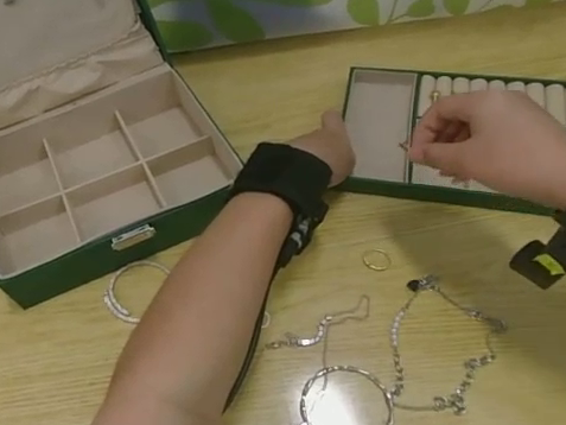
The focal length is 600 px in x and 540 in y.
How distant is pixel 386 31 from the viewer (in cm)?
69.2

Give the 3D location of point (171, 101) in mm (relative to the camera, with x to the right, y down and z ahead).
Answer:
(-117, -129, 609)

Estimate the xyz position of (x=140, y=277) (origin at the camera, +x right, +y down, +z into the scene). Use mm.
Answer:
(-123, 62, 503)

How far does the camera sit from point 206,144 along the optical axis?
22.38 inches

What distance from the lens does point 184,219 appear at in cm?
49.5

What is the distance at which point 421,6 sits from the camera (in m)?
0.637

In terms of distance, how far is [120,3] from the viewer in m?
0.533

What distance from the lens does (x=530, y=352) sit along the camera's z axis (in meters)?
0.475

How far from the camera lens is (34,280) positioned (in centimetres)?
48.8

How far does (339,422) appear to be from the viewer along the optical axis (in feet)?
1.451

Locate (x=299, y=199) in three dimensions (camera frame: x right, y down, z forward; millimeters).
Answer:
(10, -11, 428)

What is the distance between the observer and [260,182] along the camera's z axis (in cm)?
42.7
